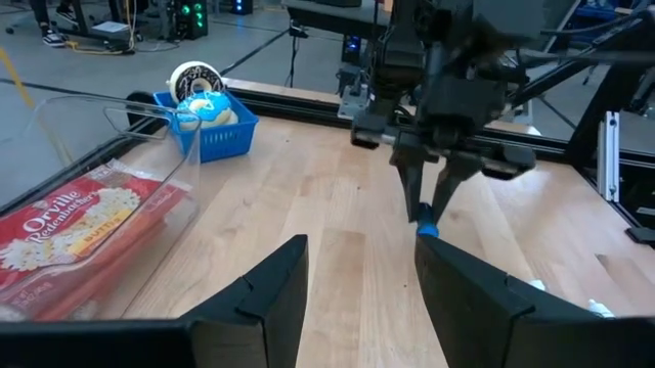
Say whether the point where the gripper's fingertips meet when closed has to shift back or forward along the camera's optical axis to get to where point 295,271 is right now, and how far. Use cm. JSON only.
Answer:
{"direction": "back", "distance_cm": 2.9}

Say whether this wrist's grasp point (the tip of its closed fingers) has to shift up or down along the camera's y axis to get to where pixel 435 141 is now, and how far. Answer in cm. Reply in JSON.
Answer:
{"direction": "up", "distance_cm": 6.2}

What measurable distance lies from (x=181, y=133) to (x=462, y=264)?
423 millimetres

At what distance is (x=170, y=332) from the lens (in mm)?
35

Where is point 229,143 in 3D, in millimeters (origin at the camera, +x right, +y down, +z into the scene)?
(-141, -61, 465)

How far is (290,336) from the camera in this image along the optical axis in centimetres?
7.9

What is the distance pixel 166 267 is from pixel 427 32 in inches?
13.38

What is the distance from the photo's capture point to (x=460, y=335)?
78mm

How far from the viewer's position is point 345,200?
0.43 meters

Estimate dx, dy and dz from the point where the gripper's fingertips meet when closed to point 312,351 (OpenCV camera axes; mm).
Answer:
(-24, 110, 150)

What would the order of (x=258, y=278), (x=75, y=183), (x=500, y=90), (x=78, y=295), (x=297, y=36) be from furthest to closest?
(x=297, y=36), (x=75, y=183), (x=500, y=90), (x=78, y=295), (x=258, y=278)

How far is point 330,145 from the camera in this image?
546 millimetres

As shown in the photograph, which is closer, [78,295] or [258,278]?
[258,278]

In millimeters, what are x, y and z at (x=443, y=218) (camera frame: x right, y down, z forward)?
(144, 39, 420)

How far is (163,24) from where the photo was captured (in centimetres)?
383.4

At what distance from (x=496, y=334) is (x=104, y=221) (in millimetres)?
326

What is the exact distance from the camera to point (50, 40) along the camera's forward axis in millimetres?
3397

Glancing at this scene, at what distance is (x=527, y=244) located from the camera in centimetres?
39.6

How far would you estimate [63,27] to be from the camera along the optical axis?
352.7cm

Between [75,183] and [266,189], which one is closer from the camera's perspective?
[75,183]

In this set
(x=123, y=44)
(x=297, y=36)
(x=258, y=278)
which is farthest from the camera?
(x=123, y=44)

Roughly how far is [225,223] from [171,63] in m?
3.52

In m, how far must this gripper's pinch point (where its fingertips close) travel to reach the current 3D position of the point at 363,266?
0.24

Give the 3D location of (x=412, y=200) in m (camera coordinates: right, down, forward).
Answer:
(0.082, 0.014, 0.330)

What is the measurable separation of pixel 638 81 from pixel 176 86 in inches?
27.52

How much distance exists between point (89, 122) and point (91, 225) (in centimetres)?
16.4

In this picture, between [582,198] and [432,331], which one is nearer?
[432,331]
